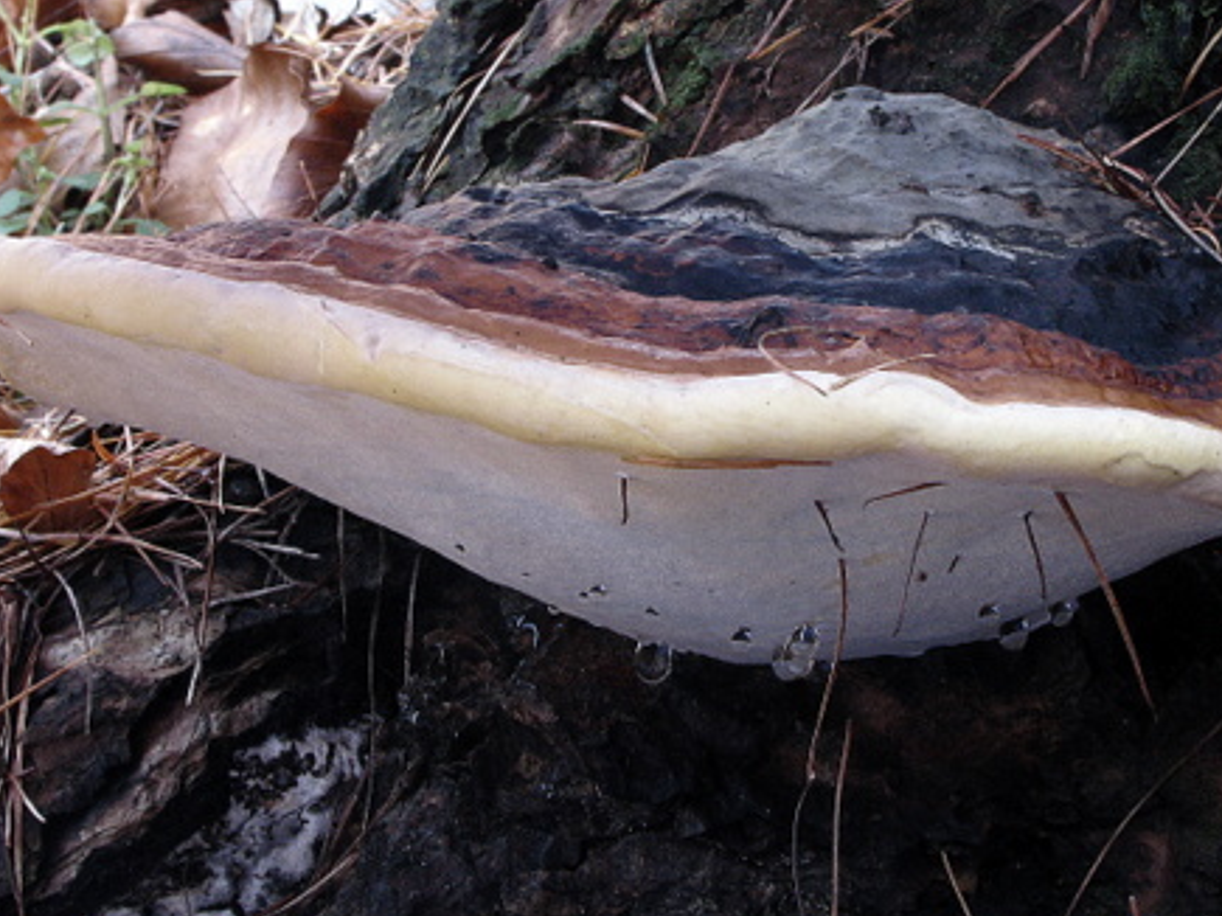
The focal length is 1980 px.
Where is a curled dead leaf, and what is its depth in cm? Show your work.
Location: (259, 144)
Edges: (155, 206), (360, 88)
Size in the image = sqrt((360 - 155)^2 + (206 - 88)^2) = 237 px
Actual size: about 4.1 cm
Distance from the camera = focal length * actual size / size in the image = 1980 * 4.1 / 237 = 34.3 cm
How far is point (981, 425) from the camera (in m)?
0.175
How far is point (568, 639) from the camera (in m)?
0.239
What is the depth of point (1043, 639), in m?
0.233
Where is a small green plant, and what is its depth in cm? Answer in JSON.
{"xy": [68, 105], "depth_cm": 35.5}
